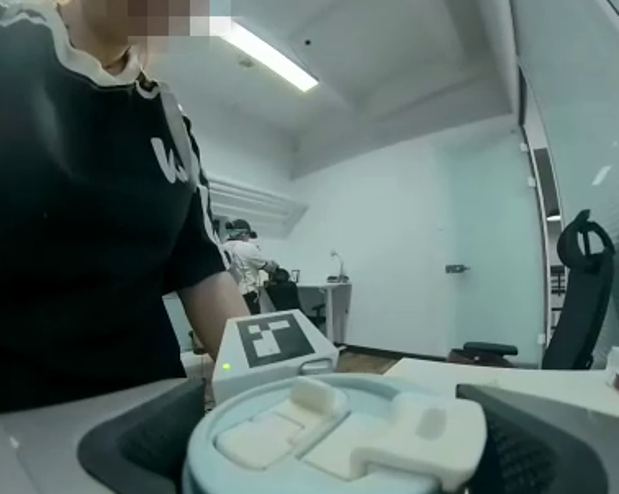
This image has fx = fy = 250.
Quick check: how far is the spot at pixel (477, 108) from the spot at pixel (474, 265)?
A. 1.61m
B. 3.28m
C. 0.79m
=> A
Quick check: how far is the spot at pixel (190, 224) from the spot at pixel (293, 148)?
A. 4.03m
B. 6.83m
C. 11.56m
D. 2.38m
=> A
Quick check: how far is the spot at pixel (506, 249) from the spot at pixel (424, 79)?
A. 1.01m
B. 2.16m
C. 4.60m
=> B
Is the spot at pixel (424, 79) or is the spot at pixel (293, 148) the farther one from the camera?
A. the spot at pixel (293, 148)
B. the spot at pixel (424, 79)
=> A
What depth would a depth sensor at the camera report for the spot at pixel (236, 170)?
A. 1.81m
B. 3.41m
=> B
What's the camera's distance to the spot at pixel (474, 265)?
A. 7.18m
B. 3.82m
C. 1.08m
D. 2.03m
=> D
